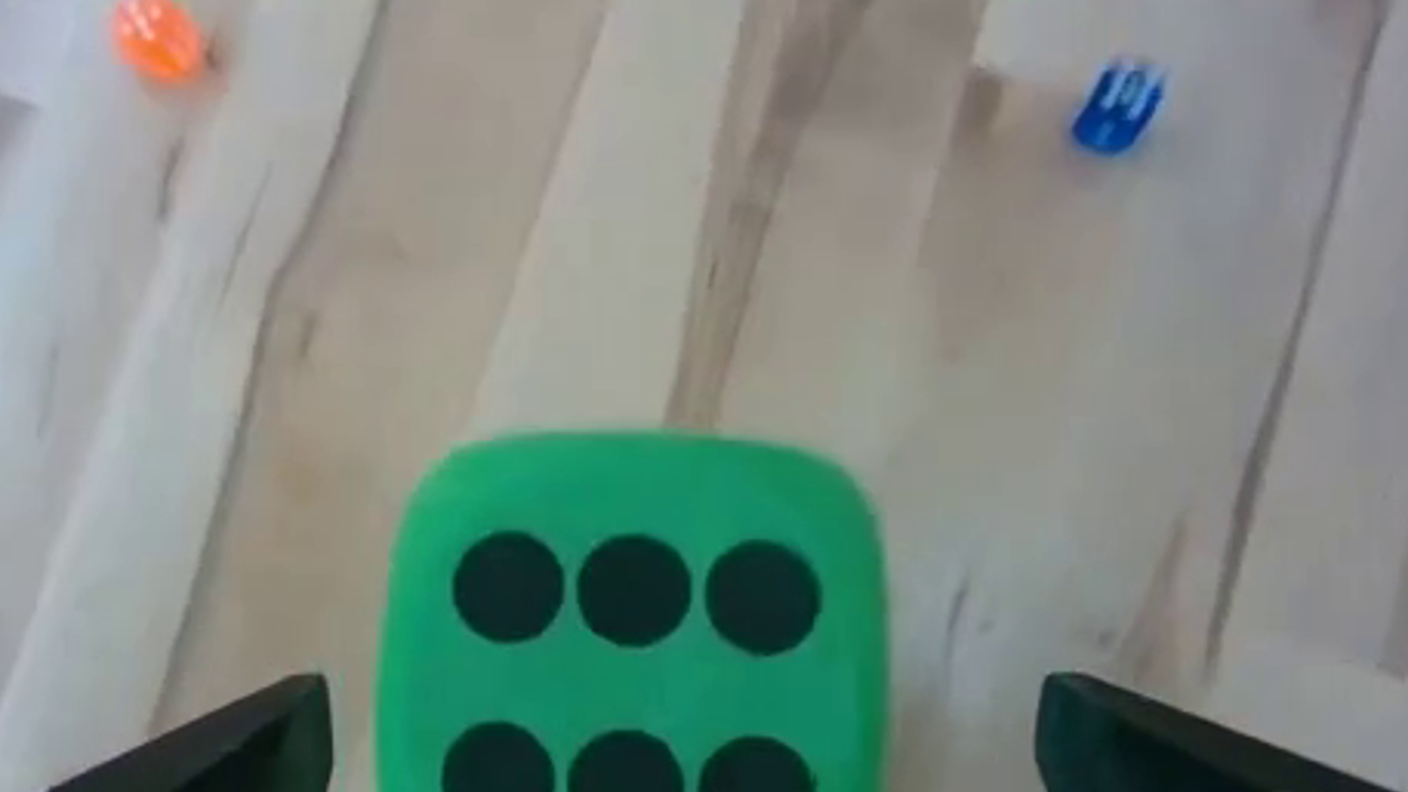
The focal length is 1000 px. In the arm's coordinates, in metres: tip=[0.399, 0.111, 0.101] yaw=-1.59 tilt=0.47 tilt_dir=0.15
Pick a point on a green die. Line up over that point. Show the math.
Green die: at (630, 731)
Spot straight below the gripper: (692, 695)
Gap right in the image ≈ -0.010 m
Gap up in the image ≈ -0.005 m
Image right, in the arm's axes = (cos(yaw), sin(yaw)) = (cos(-1.59), sin(-1.59)) = (-0.019, -1.000)
Image up, in the arm's axes = (-sin(yaw), cos(yaw)) = (1.000, -0.019)
Move = gap right × image right + gap up × image up = -0.010 × (-0.019, -1.000) + (-0.005) × (1.000, -0.019) = (-0.005, 0.010) m
New position = tip + move = (0.399, 0.111) + (-0.005, 0.010) = (0.394, 0.121) m
Distance to move = √((-0.005)² + 0.010²) = 0.011 m
Lined up to begin with (within 0.02 m)? 0.011 < 0.02, so yes
